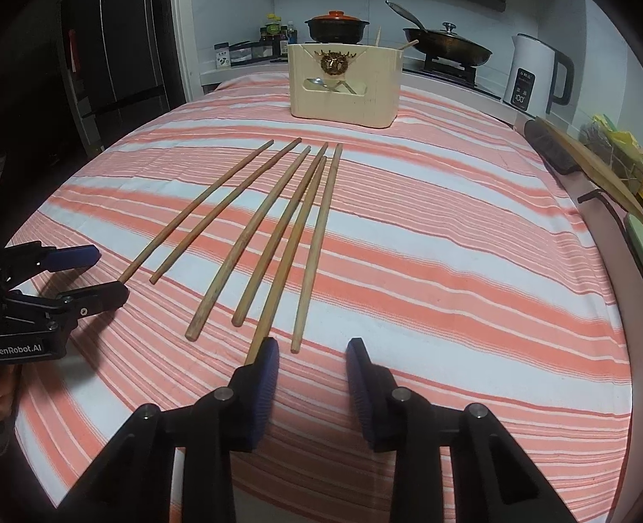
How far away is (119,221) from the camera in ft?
0.655

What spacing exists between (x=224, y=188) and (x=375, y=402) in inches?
8.45

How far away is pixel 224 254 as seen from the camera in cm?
16.7

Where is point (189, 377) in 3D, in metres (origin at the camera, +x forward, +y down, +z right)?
(0.110, 0.058, -0.067)

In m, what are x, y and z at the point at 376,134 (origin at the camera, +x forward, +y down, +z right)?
(0.316, -0.172, 0.074)

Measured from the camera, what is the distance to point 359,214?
19.6 centimetres

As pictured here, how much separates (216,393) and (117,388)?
87mm

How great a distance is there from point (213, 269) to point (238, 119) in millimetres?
326

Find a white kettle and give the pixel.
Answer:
(536, 74)

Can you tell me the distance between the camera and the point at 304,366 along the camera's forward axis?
0.118 metres

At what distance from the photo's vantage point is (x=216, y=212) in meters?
0.196

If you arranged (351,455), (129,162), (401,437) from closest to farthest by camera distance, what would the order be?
1. (401,437)
2. (351,455)
3. (129,162)

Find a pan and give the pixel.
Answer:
(445, 44)

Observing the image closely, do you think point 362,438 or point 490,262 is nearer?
point 362,438

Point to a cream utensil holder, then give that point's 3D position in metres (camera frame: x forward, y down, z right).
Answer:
[344,87], at (0.304, -0.245, 0.035)

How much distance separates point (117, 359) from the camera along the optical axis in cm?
11.0

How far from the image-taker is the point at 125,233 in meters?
0.186

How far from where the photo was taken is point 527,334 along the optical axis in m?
0.124

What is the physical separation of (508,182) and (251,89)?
626mm

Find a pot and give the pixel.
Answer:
(337, 25)

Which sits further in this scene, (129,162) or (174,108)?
(174,108)
